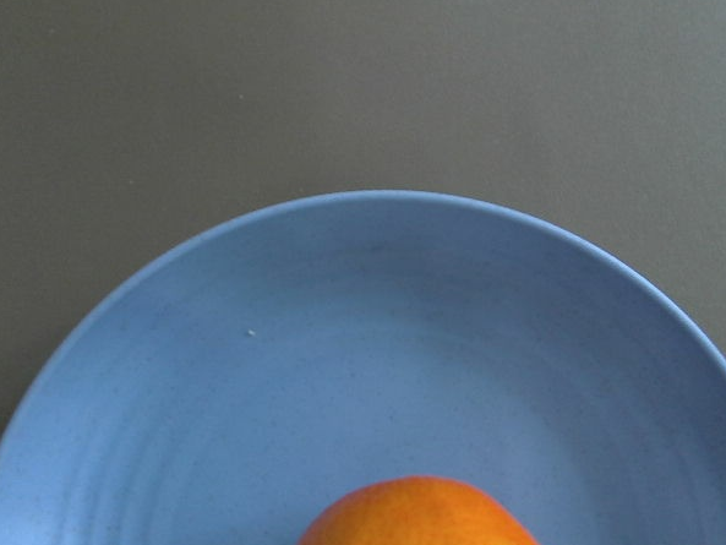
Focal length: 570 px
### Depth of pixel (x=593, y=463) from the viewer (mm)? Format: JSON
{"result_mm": 172}

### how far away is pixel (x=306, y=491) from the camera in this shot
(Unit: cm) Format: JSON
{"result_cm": 18}

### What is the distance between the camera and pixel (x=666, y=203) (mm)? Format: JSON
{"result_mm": 185}

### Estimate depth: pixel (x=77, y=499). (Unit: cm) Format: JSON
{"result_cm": 16}

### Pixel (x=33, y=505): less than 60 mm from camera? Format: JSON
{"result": false}

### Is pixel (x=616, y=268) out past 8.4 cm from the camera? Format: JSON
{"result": true}

